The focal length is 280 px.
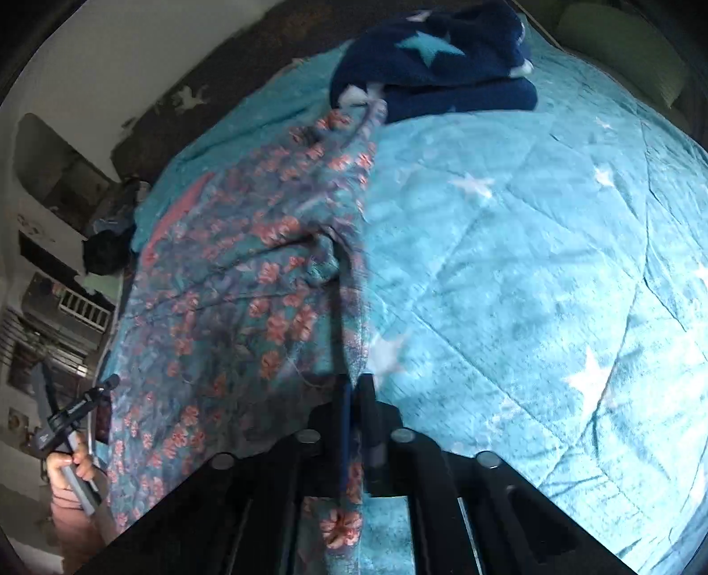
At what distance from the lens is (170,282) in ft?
0.996

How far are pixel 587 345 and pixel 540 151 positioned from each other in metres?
0.143

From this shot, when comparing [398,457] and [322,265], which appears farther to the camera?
[322,265]

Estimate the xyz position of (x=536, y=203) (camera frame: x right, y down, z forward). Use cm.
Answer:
(10.3, -5.1, 12.8)

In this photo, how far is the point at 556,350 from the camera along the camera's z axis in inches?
3.55

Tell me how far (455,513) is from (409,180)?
0.597ft

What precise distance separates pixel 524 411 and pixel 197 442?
0.639 feet

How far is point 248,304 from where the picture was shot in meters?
0.183

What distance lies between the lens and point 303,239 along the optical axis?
0.184 meters

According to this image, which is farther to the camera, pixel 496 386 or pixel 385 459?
pixel 496 386

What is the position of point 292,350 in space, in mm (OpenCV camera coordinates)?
(-33, 33, 143)

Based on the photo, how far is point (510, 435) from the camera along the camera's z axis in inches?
3.24

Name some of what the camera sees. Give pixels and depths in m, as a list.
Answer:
- garment (246, 275): 0.202 m

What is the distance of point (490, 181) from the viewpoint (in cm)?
14.8

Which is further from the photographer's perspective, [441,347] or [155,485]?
[155,485]

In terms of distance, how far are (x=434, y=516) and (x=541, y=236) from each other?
13.3 centimetres

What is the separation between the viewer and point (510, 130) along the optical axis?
172 mm

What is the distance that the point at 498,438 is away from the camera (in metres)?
0.084
